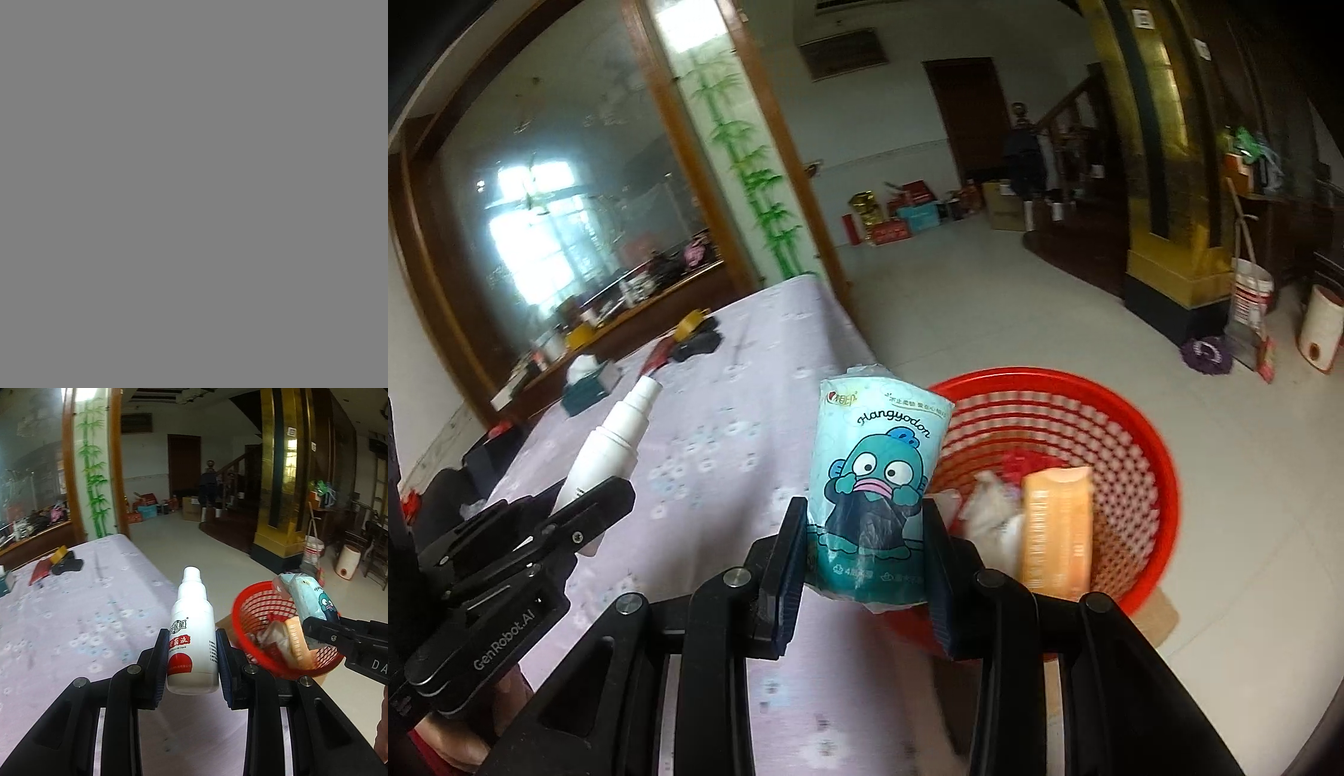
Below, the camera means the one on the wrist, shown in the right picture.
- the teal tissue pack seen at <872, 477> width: 1.4in
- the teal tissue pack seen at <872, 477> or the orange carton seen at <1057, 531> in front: the teal tissue pack
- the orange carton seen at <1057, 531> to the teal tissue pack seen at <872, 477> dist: 6.5in
